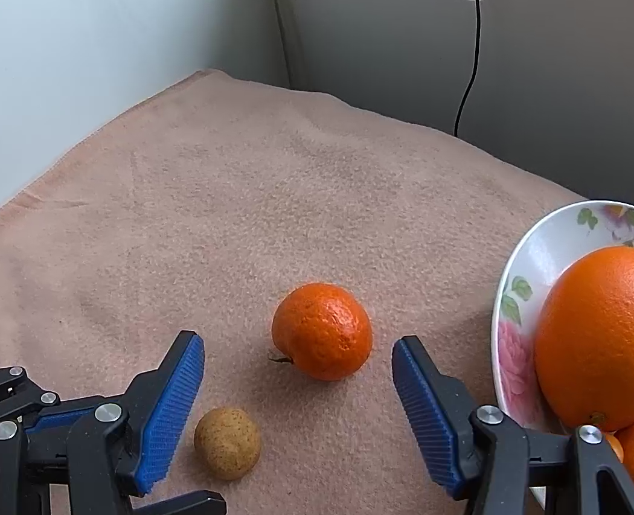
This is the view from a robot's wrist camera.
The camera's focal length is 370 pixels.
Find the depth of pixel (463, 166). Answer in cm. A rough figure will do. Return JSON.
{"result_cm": 23}
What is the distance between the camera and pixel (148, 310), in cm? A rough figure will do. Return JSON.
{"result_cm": 19}
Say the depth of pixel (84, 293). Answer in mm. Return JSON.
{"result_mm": 194}
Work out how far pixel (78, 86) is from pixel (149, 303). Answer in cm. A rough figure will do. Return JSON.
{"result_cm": 24}
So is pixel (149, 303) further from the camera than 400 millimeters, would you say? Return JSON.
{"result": false}
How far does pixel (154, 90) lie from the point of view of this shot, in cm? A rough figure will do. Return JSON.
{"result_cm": 34}
